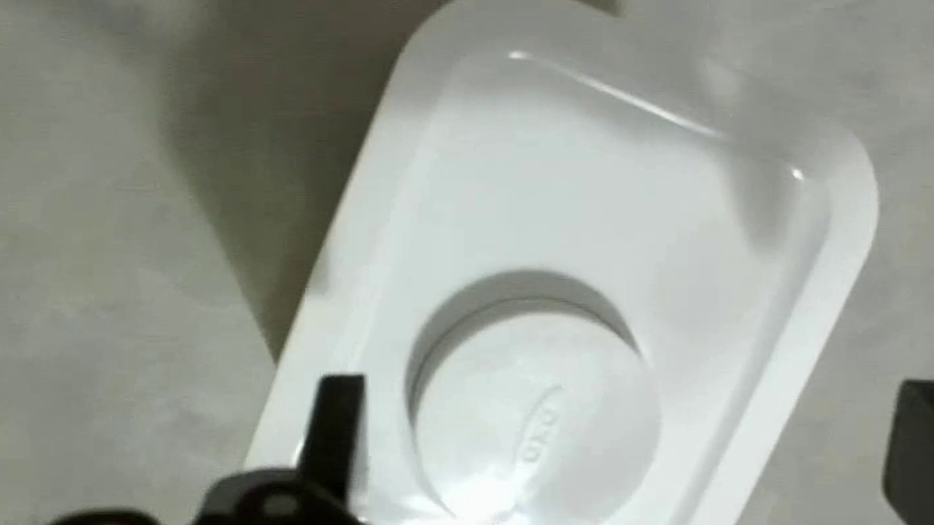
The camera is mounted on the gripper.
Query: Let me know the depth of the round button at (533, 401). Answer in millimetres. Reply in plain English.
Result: The camera is separated from the round button at (533, 401) by 200 mm.
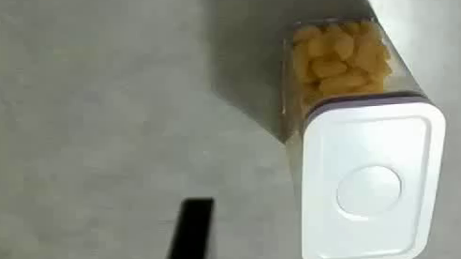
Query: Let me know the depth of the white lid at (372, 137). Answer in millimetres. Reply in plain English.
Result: The camera is separated from the white lid at (372, 137) by 499 mm.
